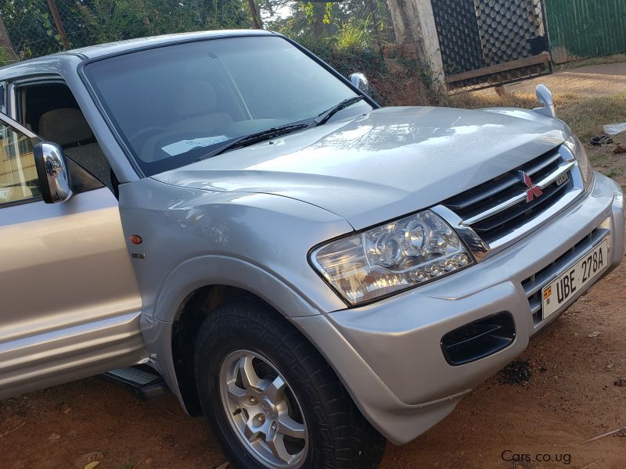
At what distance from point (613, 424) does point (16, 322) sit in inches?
94.0

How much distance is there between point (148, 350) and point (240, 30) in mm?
1943

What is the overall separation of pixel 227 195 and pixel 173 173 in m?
0.44

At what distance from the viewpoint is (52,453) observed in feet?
10.6

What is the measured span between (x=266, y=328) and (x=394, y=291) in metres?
0.45

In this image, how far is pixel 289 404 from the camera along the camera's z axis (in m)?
2.42

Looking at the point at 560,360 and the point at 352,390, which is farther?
the point at 560,360

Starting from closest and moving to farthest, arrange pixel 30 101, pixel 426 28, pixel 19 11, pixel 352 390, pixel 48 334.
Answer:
pixel 352 390, pixel 48 334, pixel 30 101, pixel 19 11, pixel 426 28

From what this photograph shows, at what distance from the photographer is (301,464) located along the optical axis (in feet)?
7.81

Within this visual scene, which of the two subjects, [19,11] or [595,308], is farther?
[19,11]

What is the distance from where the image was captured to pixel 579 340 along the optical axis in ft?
10.9

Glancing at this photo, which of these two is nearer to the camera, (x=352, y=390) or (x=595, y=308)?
(x=352, y=390)

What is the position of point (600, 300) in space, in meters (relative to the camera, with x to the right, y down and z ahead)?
(1.55, 0.36, 3.72)

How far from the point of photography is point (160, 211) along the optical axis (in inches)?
102

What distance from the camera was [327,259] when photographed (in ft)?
6.91

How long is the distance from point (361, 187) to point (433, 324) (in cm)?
53

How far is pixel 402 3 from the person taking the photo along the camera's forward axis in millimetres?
10289

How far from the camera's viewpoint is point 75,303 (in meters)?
2.81

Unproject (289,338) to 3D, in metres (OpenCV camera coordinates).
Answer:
(-0.08, 0.33, 2.21)

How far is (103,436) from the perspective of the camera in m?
3.32

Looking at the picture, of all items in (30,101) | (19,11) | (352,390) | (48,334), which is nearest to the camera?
(352,390)

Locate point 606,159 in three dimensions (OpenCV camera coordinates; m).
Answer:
(2.67, -0.69, 6.27)

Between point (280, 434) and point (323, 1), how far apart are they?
30.6 feet
